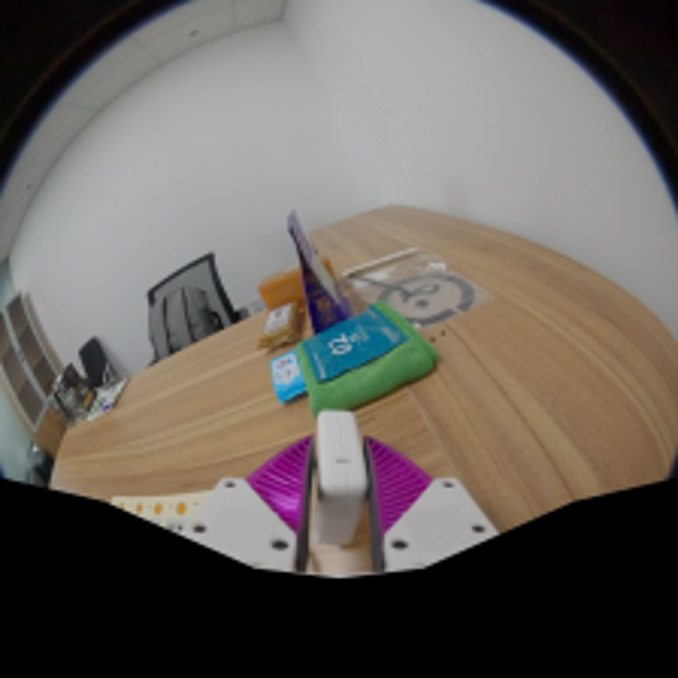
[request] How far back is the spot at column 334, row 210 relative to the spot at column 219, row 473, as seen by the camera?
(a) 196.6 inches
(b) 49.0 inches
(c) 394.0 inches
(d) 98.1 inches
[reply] b
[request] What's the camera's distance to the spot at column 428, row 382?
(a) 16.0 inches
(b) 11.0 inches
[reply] b
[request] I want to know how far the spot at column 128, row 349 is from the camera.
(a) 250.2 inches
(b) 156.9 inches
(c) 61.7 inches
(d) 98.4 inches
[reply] c
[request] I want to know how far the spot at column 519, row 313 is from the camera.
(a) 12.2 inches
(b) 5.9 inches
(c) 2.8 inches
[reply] a
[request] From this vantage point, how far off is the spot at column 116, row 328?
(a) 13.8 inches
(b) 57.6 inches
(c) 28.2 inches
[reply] b
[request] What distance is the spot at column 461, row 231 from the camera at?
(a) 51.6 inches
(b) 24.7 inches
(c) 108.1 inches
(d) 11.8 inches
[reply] b
